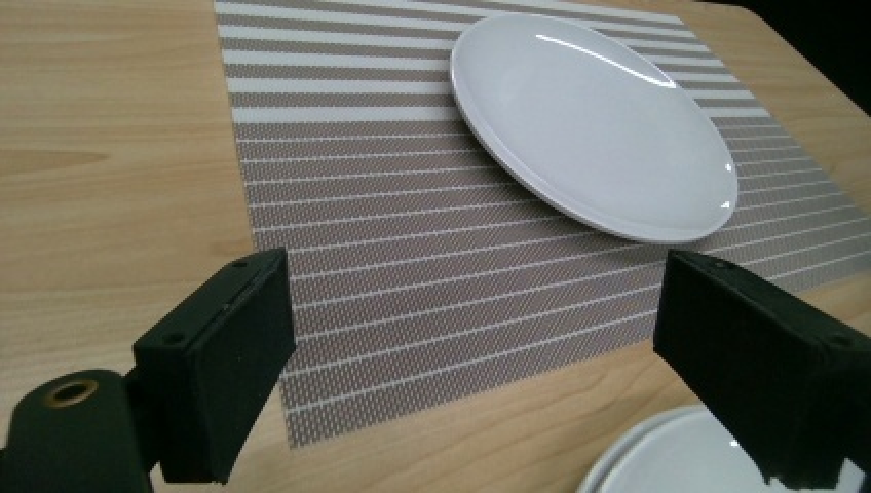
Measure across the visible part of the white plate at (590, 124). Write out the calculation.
Physical size ≈ 19.6 cm
Edge pixels: (459, 39), (728, 218)
Size in pixels = sqrt((728 - 459)^2 + (218 - 39)^2) = 323 px
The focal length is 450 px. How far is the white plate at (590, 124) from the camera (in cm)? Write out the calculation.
Depth = focal length * physical size / size in pixels = 450 * 19.6 / 323 = 27.3 cm
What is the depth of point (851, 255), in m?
0.319
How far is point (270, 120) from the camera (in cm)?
22.3
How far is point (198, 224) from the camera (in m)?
0.182
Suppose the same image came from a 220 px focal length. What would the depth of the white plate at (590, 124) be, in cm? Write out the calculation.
Depth = focal length * physical size / size in pixels = 220 * 19.6 / 323 = 13.3 cm
